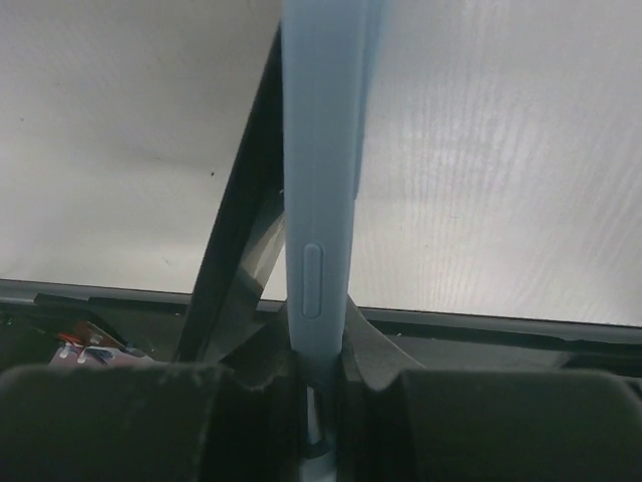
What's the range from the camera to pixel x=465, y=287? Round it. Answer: 23 cm.
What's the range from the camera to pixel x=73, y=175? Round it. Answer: 21 cm.
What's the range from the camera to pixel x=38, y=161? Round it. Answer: 20 cm.
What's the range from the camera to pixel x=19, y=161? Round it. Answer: 21 cm.
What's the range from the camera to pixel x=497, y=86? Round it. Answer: 13 cm.
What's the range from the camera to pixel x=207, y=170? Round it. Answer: 19 cm.
